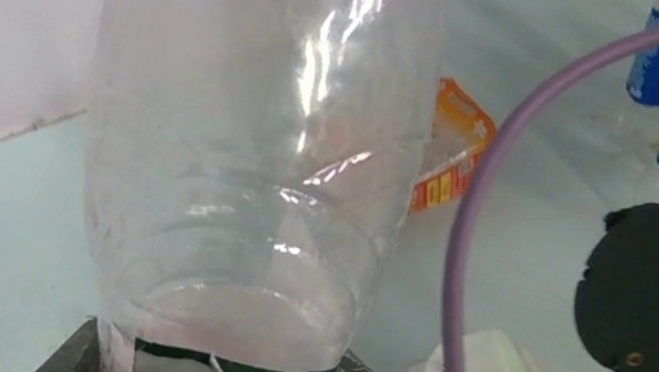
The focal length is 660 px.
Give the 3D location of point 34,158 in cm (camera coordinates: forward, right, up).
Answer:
(64.9, -30.5, 3.0)

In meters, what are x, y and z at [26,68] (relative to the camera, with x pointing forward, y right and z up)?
(0.662, -0.316, 0.125)

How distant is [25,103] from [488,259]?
0.49 metres

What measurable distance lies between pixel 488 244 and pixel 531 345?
0.10 m

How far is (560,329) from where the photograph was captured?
517mm

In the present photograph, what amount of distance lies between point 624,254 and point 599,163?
1.462 ft

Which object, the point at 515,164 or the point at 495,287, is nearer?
the point at 495,287

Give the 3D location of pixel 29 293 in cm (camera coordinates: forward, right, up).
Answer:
(52.3, -25.4, -9.0)

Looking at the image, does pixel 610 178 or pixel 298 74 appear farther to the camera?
pixel 610 178

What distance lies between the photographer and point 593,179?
0.63 meters

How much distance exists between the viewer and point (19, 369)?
468 millimetres

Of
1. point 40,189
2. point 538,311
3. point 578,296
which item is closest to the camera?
point 578,296

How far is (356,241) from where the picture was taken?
0.10 m

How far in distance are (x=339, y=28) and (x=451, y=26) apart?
759mm

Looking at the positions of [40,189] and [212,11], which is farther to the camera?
[40,189]

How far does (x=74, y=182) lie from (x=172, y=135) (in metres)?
0.58

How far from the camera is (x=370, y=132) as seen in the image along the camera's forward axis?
0.321ft

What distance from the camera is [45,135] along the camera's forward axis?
0.67 meters

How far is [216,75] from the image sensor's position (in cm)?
9.1

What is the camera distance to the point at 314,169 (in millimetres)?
93

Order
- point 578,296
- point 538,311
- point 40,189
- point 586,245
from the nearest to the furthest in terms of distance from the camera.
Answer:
point 578,296, point 538,311, point 586,245, point 40,189

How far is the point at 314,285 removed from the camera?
0.303ft

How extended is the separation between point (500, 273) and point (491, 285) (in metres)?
0.01
